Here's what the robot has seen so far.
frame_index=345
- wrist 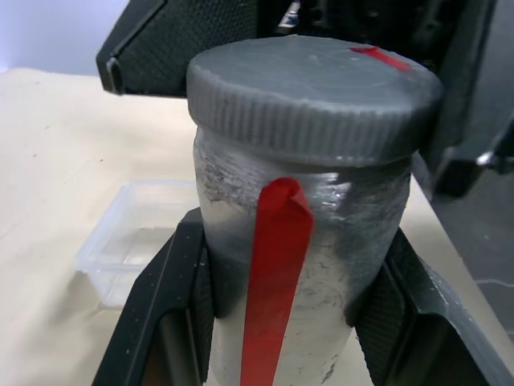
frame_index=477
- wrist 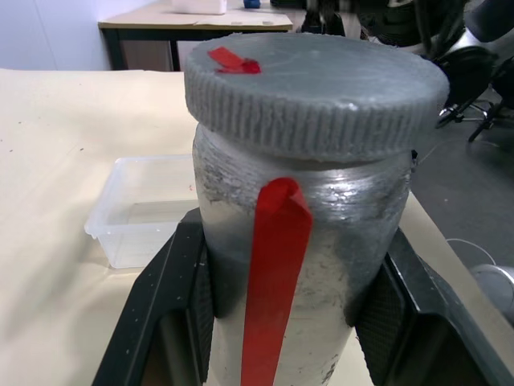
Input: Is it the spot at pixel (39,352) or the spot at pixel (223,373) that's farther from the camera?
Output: The spot at pixel (39,352).
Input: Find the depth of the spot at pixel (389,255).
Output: Roughly 6.8 cm.
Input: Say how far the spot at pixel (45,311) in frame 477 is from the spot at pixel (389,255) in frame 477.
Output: Roughly 23.2 cm.
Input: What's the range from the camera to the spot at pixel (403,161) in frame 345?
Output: Roughly 5.6 cm.
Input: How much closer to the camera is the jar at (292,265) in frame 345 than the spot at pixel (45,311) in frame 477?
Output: 15.3 cm.
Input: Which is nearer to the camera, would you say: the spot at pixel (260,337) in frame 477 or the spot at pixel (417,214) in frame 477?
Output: The spot at pixel (260,337) in frame 477.
